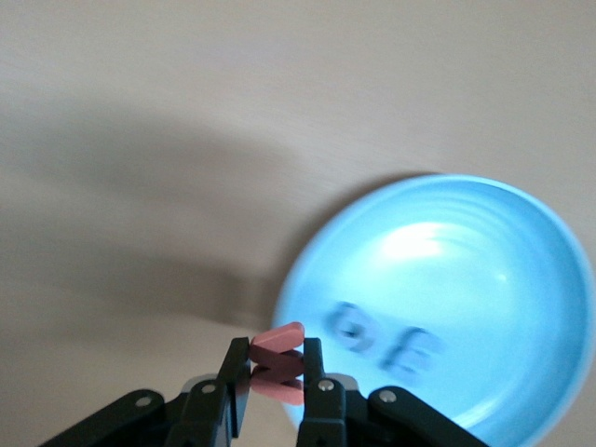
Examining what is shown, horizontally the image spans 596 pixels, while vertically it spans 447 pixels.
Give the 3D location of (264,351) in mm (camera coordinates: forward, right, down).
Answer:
(148, -14, 52)

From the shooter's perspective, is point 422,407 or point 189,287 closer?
point 422,407

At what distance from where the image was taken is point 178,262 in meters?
0.215

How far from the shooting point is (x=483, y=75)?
214mm

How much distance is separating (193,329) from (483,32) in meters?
0.249

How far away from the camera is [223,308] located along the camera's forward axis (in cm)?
22.2

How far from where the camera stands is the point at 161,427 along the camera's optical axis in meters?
0.105

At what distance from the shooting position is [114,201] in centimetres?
20.6

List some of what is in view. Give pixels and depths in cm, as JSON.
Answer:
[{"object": "small red letter", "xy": [277, 349], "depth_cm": 14.8}]

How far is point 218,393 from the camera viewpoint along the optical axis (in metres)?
0.114

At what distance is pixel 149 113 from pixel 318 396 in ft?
0.562

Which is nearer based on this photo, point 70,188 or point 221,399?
point 221,399

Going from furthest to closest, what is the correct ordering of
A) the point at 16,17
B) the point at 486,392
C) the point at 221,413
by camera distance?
the point at 486,392, the point at 16,17, the point at 221,413

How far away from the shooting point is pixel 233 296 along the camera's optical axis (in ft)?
0.725

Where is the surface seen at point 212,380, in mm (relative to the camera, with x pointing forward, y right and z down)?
(120, -29, 52)

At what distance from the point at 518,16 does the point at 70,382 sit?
0.348 metres

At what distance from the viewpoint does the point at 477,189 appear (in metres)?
0.204

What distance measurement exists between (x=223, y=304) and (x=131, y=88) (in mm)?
135
